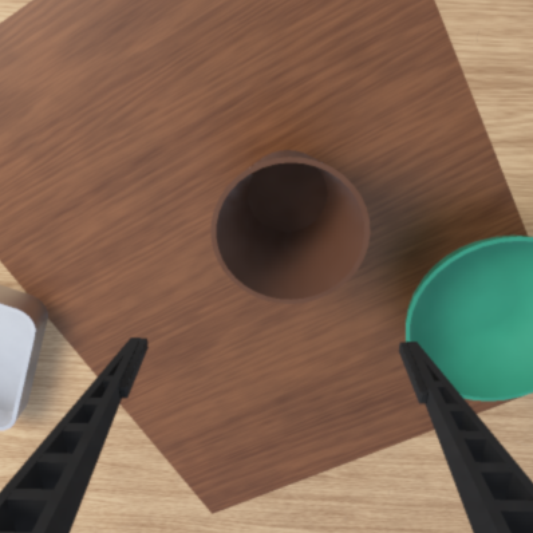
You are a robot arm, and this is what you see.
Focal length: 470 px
Input: How far are the pincers' tips from the bowl at [506, 315]?
Output: 0.275m.
Input: Please estimate how far the point at [181, 281] lies ahead of the gripper tips along its pointing axis.
Output: 0.186m.
Input: fingertips—the point at [178, 180] distance?
Output: 0.199m.
